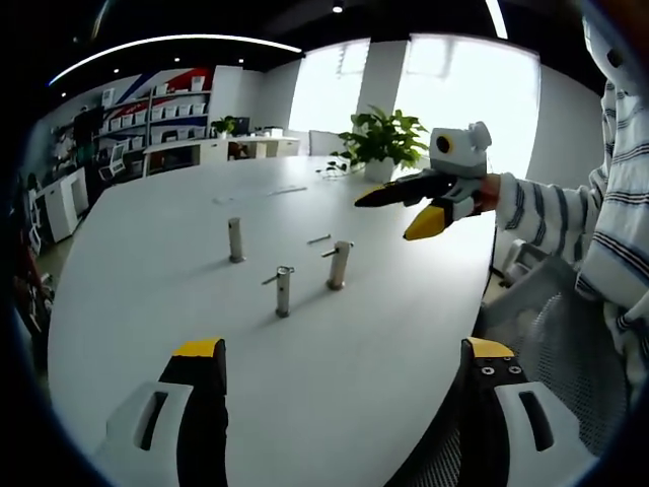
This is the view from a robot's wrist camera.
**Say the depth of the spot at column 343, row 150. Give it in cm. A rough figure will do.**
approximately 187 cm

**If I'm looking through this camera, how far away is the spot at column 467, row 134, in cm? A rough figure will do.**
approximately 20 cm

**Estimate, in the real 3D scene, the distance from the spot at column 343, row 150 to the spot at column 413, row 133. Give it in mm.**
approximately 1162 mm

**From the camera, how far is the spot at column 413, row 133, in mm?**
approximately 817 mm

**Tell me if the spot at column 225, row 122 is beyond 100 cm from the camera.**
yes

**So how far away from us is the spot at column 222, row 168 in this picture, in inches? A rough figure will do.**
approximately 31 in

